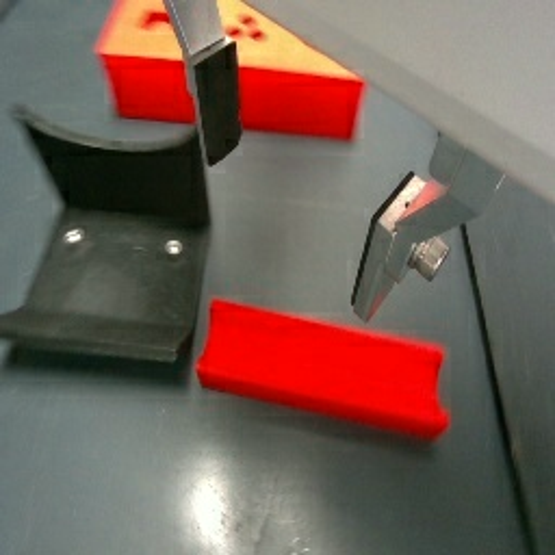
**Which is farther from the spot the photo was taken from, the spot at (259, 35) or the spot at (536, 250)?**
the spot at (259, 35)

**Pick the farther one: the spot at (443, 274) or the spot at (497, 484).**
the spot at (443, 274)

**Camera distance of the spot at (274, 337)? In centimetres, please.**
about 22.0 cm

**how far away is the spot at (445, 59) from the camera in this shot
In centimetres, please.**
about 6.0 cm

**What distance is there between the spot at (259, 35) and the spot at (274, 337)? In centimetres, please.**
about 21.7 cm

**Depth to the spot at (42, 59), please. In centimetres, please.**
about 36.0 cm

